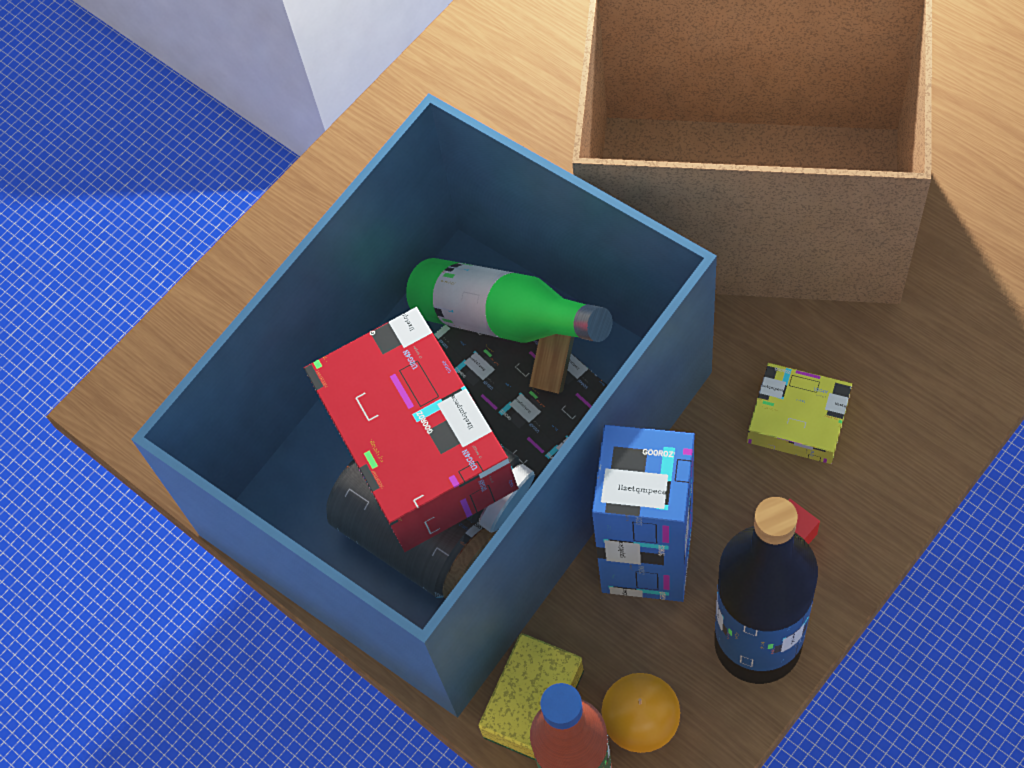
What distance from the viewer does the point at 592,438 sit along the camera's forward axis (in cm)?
138.6

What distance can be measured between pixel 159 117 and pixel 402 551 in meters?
1.468

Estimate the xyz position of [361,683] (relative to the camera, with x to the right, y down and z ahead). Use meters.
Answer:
(-0.203, 0.404, 2.318)

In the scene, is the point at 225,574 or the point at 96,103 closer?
the point at 225,574

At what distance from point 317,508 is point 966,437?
0.597 metres

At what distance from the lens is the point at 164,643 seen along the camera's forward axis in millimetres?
2367

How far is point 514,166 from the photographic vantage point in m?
1.501

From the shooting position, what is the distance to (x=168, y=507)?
5.246 ft

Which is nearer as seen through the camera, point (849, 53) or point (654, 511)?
point (654, 511)

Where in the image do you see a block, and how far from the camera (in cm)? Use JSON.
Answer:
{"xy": [552, 363], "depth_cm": 156.6}

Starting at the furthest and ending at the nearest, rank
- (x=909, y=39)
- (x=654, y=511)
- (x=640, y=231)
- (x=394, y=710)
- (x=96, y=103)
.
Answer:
(x=96, y=103) > (x=394, y=710) > (x=909, y=39) > (x=640, y=231) > (x=654, y=511)

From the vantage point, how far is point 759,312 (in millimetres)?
1634

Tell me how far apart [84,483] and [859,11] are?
1405 millimetres

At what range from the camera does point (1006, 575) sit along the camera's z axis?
2306 millimetres

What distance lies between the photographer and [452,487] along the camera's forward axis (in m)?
1.354

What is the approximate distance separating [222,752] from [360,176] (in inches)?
42.81

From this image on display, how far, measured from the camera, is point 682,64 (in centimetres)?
164.6

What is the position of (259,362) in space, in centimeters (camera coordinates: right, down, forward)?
(-21.9, -1.9, 148.9)
